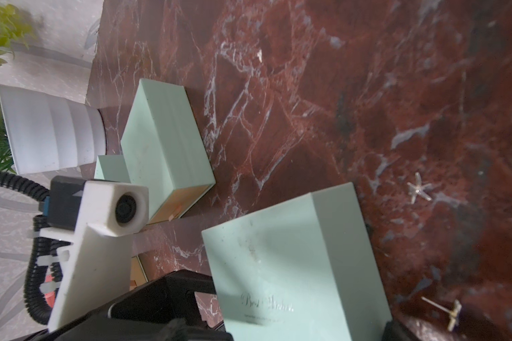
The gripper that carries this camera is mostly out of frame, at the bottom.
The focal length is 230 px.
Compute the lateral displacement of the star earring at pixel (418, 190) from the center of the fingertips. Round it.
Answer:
Just about 6 cm to the right.
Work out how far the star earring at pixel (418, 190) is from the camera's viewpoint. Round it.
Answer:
The star earring at pixel (418, 190) sits about 9 cm away.
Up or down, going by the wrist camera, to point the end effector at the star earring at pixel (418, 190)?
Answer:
Shift up.
